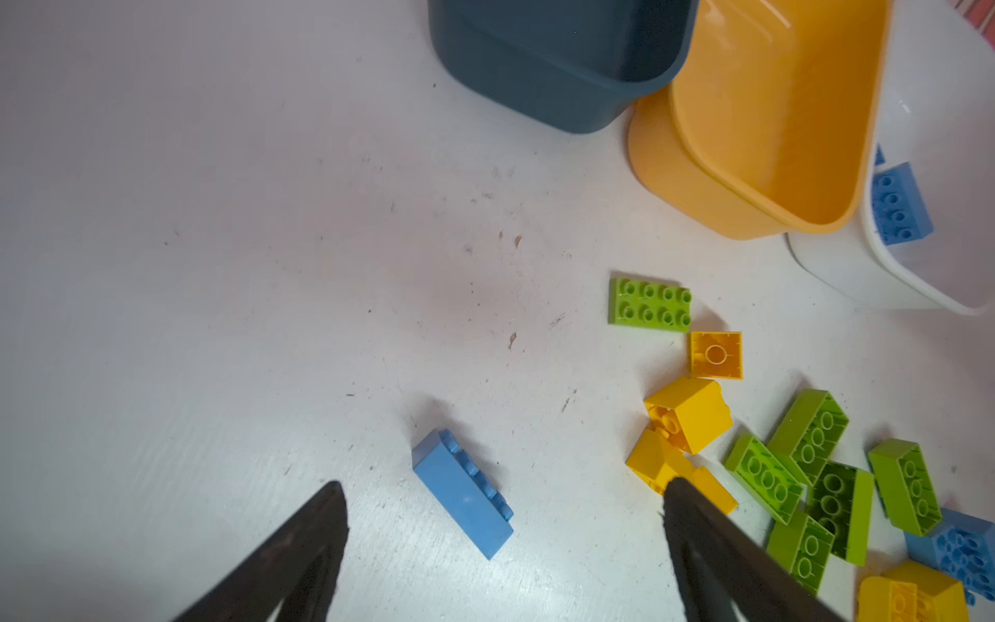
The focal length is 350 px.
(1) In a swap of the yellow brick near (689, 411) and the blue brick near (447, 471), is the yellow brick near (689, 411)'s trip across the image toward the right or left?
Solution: left
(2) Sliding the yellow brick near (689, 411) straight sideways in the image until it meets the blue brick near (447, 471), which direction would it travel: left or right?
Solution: left
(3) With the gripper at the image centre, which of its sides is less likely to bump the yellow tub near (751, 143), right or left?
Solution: left
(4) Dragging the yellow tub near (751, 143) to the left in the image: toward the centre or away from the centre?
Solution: toward the centre
